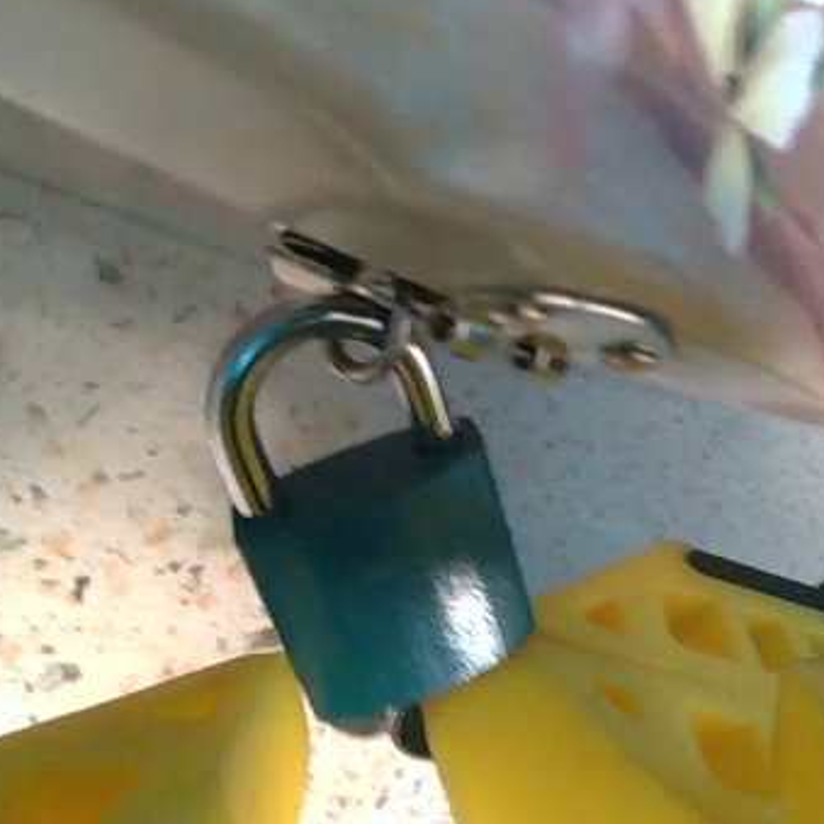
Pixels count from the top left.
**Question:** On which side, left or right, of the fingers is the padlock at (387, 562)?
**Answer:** left

